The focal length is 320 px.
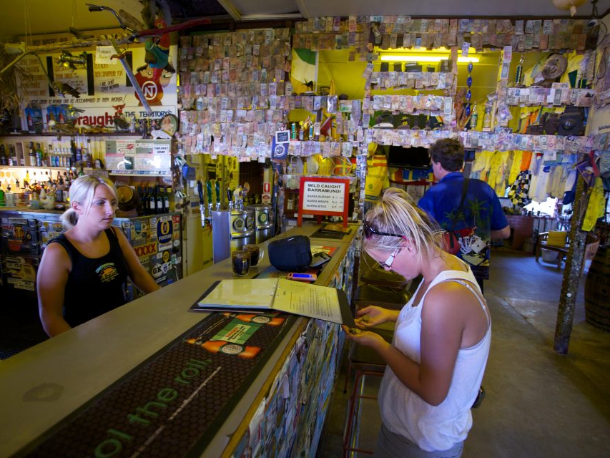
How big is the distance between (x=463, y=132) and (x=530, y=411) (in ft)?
8.67

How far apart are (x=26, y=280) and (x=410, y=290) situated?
15.9ft

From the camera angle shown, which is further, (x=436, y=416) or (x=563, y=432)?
(x=563, y=432)

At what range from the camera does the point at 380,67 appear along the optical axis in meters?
3.80

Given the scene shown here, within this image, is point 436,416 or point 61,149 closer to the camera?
point 436,416

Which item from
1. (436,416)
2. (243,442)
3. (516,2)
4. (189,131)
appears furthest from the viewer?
(189,131)

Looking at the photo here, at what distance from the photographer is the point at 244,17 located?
3875 mm

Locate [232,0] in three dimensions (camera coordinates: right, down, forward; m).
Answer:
(-0.80, -2.50, 3.55)

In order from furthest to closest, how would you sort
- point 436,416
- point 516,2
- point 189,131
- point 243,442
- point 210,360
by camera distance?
point 189,131 → point 516,2 → point 436,416 → point 210,360 → point 243,442

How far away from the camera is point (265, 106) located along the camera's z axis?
3902mm

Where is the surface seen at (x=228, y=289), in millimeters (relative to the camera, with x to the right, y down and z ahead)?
(-326, 257, 1381)

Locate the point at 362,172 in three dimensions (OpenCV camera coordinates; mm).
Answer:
(671, -659, 3802)

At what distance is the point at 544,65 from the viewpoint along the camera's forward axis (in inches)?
135

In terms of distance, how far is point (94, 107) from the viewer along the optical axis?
4.51 m

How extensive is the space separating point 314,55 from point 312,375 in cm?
367

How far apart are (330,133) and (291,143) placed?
0.47 m

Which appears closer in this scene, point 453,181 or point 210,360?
point 210,360

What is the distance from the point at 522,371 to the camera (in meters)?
3.09

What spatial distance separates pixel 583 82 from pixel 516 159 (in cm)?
214

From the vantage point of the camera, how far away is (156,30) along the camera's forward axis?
3.18 metres

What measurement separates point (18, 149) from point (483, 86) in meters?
8.02

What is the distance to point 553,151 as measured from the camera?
340 centimetres

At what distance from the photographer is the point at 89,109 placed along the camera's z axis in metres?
4.54
